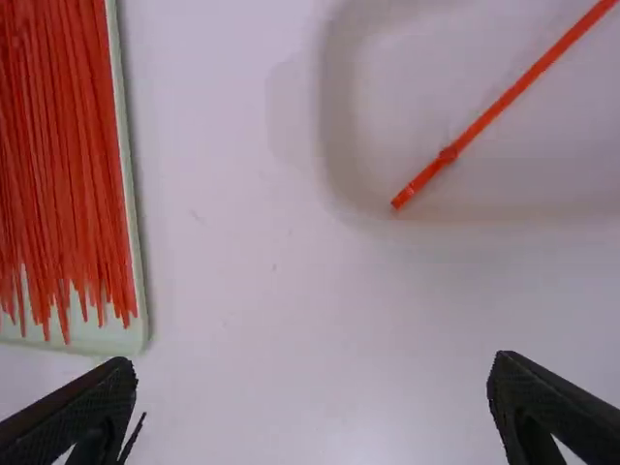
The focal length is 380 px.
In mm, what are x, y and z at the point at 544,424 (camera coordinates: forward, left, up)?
(74, -46, -37)

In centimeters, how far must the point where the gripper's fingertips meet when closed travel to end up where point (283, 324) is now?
18.7

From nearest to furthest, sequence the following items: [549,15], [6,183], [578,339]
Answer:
[549,15], [578,339], [6,183]

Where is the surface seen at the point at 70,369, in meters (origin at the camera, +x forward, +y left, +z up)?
(0.360, 0.231, -0.127)

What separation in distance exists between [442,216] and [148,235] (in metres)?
0.22

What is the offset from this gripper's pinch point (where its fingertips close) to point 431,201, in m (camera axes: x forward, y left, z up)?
(0.136, -0.072, 0.056)

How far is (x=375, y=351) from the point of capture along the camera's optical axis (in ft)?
0.85

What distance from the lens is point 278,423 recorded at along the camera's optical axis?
29.3 cm

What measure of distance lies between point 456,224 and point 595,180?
0.241 ft

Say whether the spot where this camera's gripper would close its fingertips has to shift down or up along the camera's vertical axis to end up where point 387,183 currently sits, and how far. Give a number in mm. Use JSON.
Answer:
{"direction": "up", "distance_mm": 68}

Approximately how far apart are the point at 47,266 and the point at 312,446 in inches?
11.05

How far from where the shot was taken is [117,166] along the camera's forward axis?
29.5cm

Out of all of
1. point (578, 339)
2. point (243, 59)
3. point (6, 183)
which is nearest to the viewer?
point (578, 339)

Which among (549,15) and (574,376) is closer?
(549,15)

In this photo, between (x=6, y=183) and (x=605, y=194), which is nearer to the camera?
(x=605, y=194)

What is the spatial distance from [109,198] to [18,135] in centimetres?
11.1

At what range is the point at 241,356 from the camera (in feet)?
0.97

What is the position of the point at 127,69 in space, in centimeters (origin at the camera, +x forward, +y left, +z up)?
(28.9, 14.1, 12.9)

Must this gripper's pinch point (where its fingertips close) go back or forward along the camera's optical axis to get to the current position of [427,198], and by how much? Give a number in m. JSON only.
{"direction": "forward", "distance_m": 0.137}

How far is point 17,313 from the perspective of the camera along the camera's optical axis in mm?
370

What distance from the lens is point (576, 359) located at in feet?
0.72

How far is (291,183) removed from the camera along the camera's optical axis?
0.26m

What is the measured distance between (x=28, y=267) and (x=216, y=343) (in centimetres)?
20.4

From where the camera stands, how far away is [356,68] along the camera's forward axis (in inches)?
9.15

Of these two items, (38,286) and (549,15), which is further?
(38,286)

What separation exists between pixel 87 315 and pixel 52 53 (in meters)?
0.22

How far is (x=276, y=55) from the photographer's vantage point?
25.0 cm
